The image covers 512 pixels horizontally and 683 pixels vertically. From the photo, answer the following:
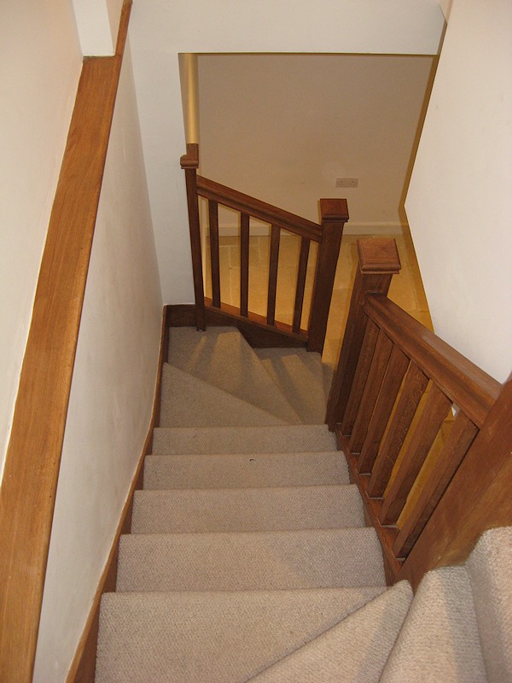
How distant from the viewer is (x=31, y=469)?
3.34 feet

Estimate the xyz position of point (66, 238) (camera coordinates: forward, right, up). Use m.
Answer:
(1.27, -0.44, 0.24)

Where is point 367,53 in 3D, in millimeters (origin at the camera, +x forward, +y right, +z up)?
(2340, 472, 1219)

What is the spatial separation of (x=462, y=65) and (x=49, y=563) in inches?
59.5

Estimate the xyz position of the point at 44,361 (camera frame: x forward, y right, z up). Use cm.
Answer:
(111, -42, -4)

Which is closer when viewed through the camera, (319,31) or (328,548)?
(328,548)

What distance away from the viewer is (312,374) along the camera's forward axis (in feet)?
11.0

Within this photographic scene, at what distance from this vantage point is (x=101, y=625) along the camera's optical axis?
146 cm

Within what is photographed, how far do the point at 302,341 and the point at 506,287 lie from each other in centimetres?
234

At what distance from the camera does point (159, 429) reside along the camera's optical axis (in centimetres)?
253

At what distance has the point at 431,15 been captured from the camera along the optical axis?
7.25 feet

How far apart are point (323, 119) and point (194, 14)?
209 centimetres

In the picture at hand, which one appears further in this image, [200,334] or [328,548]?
[200,334]

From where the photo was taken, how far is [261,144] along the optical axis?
423 centimetres

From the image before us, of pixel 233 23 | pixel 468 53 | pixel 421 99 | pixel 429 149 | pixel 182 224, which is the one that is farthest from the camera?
pixel 421 99

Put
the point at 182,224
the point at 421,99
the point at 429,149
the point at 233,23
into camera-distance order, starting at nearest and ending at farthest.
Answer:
the point at 429,149, the point at 233,23, the point at 182,224, the point at 421,99

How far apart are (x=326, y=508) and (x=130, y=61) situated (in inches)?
74.6

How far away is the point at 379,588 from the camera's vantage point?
150 cm

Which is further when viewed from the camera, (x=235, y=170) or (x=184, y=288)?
(x=235, y=170)

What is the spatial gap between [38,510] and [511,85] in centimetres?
124

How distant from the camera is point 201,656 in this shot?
1.39 m

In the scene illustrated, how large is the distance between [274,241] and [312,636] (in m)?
1.90

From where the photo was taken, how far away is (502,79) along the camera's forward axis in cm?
117
